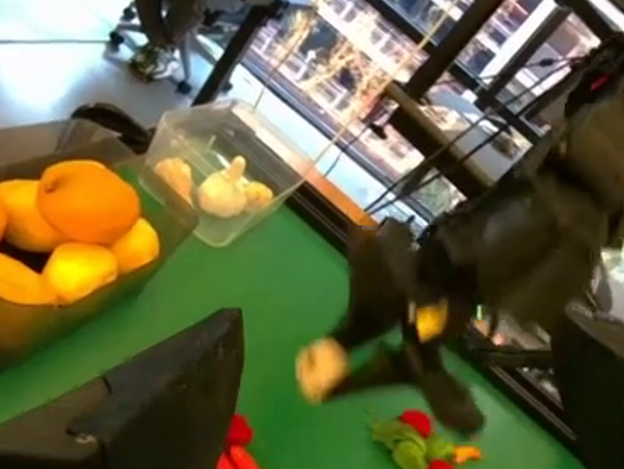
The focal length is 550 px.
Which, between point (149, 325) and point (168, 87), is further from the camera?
point (168, 87)

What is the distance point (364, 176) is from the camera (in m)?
3.209

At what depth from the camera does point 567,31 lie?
2.817m

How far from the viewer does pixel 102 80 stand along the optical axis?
2306 mm

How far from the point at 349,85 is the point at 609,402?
3340 mm

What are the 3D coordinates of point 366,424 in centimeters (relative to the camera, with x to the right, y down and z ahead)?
(5.4, 18.5, 53.1)

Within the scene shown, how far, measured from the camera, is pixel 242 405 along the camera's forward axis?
460 millimetres

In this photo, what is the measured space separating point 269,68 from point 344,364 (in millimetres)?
3203

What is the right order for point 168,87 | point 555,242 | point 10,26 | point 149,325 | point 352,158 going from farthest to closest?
point 352,158 → point 168,87 → point 10,26 → point 149,325 → point 555,242

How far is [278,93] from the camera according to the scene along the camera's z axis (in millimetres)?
3383

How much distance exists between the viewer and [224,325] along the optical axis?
0.305 feet

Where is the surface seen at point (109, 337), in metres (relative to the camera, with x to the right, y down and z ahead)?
(-0.155, 0.079, 0.433)

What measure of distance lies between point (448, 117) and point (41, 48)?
1789 mm

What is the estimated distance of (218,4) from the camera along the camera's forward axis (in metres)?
2.457

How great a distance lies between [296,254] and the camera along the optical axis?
26.78 inches

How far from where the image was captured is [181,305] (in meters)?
0.503

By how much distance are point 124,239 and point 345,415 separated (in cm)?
26.0

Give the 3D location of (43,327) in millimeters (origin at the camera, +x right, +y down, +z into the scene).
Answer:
(-169, 59, 358)

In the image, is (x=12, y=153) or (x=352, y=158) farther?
(x=352, y=158)

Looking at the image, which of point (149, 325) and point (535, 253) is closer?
point (535, 253)

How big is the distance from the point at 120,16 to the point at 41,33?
596 millimetres

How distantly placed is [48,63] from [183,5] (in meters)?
0.618

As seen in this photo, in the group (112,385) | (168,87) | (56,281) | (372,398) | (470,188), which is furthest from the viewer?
(168,87)
